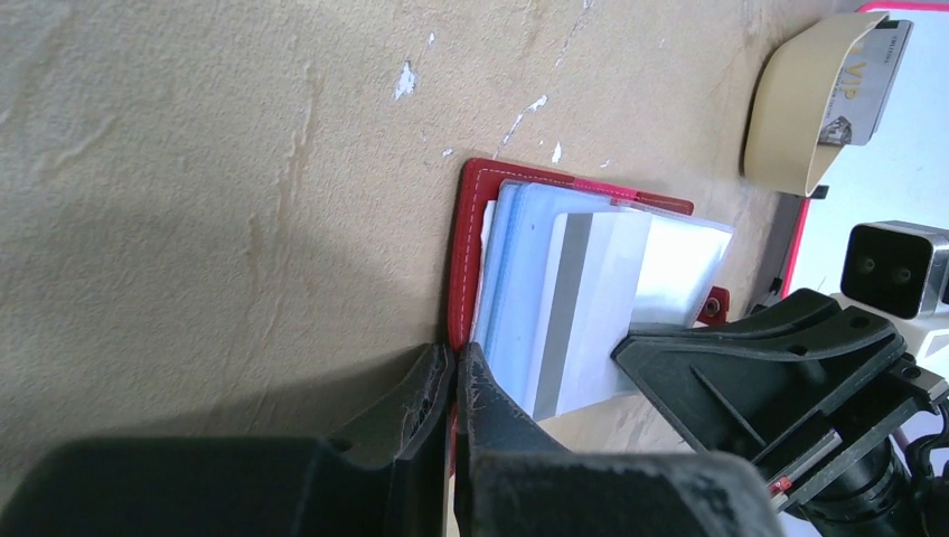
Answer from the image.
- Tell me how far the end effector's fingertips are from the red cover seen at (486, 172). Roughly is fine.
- around 0.06 metres
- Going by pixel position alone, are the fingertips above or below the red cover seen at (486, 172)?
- below
